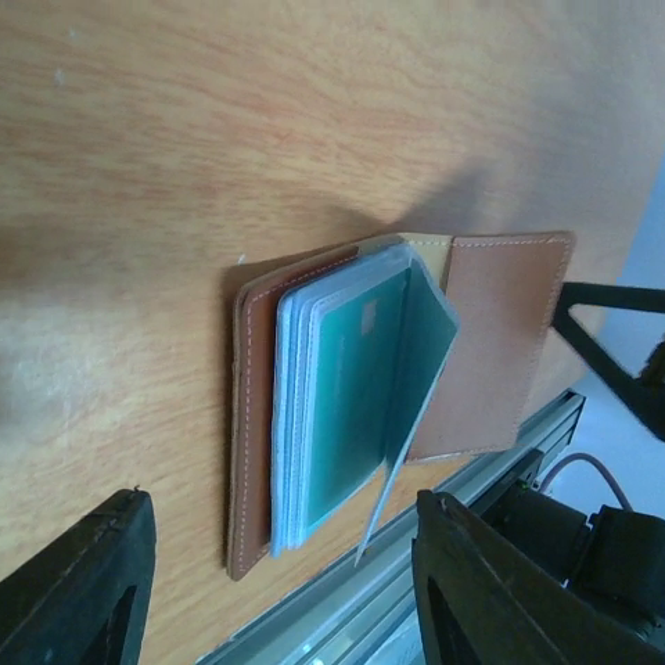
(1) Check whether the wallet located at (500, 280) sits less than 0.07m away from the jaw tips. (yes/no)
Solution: No.
